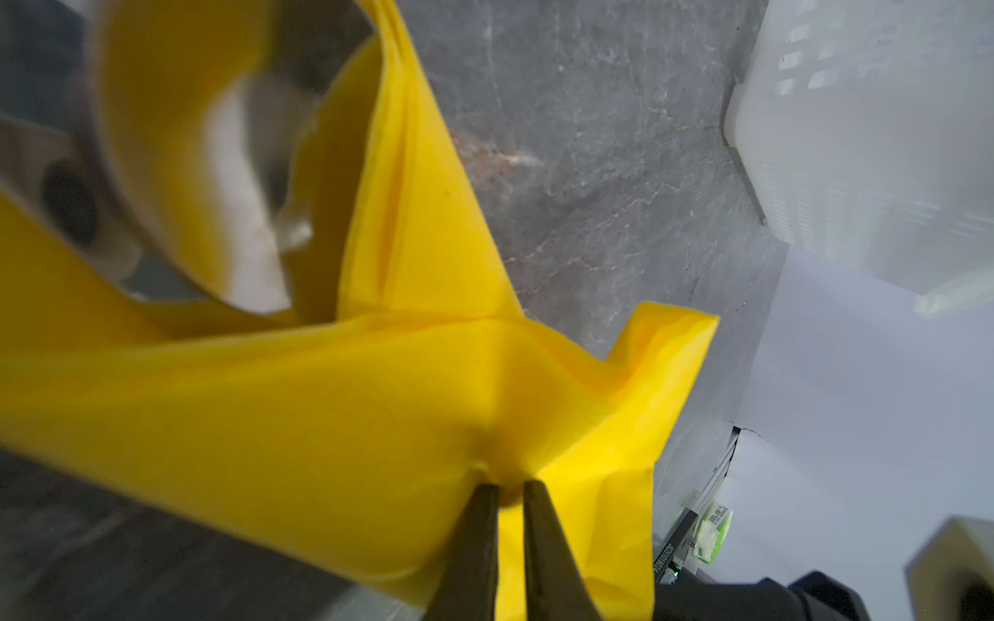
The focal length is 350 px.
Input: How far must I translate sideways so my jaws align with the white basket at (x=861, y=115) in meters? Round it. Reply in plain English.
Output: That's 0.14m right.
Input: Robot, how far forward along the gripper's axis is the white basket from your fingertips in meters? Round it. Reply in plain English.
Output: Roughly 0.08m.
Input: up or down, gripper frame, gripper line to the white basket, how far
Measure in meters. Round it. Reply in plain English.
Output: The white basket is 0.09m up.
